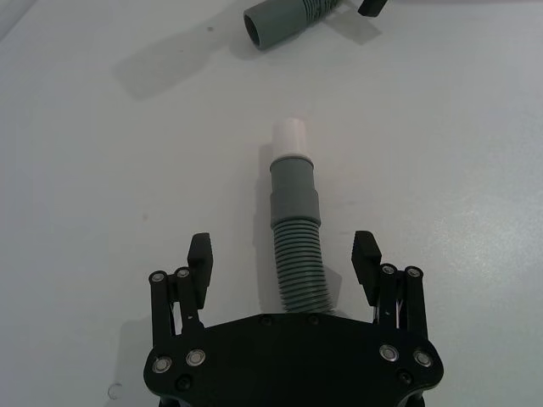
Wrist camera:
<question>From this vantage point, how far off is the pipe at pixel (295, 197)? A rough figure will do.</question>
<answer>16 cm.</answer>
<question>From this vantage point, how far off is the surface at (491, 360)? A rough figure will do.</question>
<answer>16 cm.</answer>
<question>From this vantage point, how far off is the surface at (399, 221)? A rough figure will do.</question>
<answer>19 cm.</answer>
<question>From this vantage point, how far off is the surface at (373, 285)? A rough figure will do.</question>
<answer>14 cm.</answer>
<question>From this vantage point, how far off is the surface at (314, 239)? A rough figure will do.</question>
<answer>16 cm.</answer>
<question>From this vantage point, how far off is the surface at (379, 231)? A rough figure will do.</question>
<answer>18 cm.</answer>
